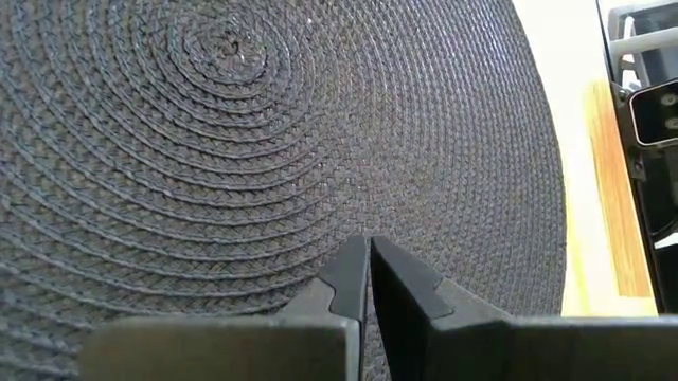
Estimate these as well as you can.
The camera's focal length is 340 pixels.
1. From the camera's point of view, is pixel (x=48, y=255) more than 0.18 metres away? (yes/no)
No
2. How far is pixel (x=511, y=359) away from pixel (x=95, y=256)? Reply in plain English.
It comes to 0.101 metres.
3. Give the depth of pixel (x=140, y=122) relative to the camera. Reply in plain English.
Its depth is about 0.106 metres.
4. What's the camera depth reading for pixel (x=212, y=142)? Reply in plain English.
I'd estimate 0.118 metres.
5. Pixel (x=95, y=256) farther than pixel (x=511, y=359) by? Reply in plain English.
Close to 0.056 metres.
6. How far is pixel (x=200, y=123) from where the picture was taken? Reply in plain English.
It's about 0.117 metres away.
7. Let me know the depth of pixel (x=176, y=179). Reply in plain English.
Roughly 0.108 metres from the viewpoint.
